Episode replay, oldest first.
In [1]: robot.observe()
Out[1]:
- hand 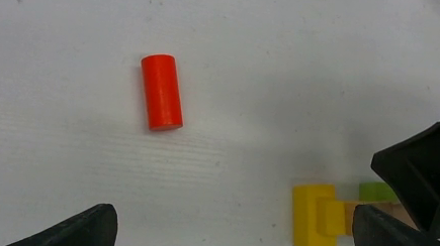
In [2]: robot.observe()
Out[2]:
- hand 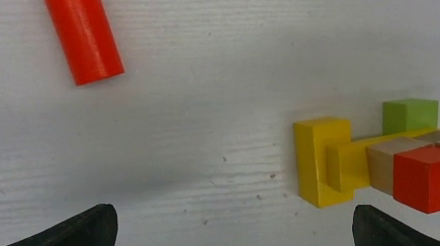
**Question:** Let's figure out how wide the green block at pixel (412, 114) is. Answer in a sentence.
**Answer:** My estimate is 2.0 centimetres.

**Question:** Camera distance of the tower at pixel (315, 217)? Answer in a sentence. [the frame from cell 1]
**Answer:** The camera is 30.2 centimetres from the tower at pixel (315, 217).

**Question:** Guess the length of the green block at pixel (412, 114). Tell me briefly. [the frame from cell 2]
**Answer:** close to 3.5 centimetres

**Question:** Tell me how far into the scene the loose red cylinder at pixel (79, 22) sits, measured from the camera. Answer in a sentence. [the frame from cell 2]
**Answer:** I'd say 17.7 centimetres.

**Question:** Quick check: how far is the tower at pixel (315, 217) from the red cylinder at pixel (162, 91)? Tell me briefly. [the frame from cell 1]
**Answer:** Looks like 14.5 centimetres.

